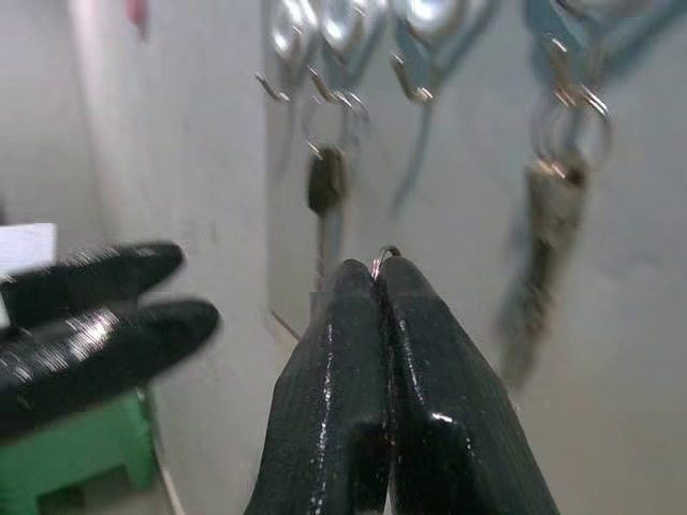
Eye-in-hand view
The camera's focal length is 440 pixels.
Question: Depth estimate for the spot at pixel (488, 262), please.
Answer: 6.1 inches.

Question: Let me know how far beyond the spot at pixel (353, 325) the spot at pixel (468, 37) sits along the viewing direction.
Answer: 3.1 inches.

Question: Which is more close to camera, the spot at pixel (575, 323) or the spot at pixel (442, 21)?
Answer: The spot at pixel (575, 323).

